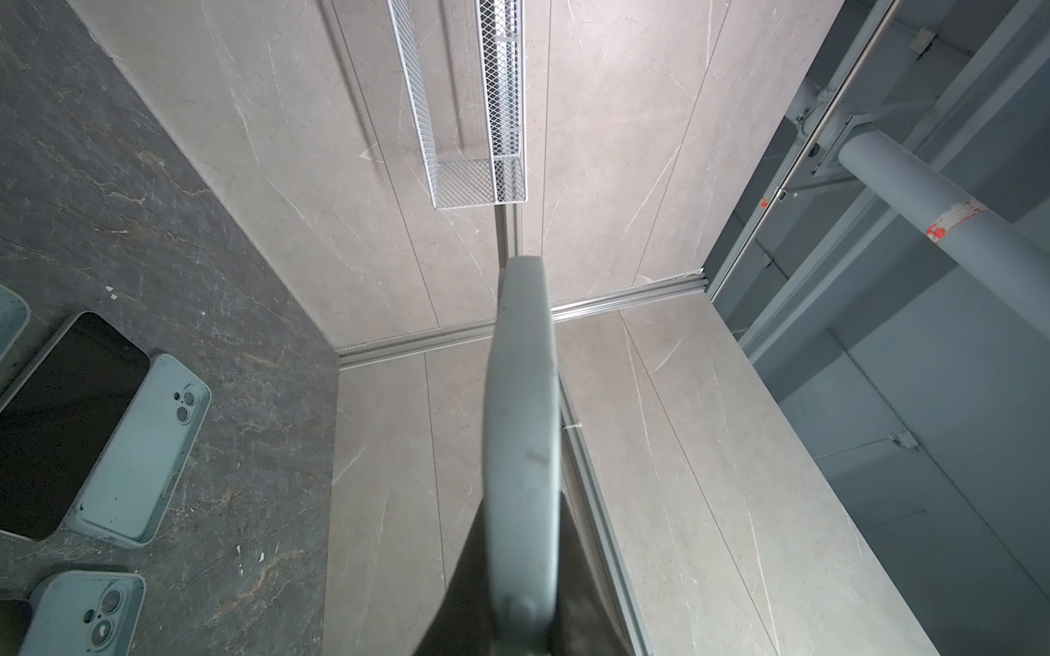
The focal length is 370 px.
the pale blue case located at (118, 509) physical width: 7.0 cm.
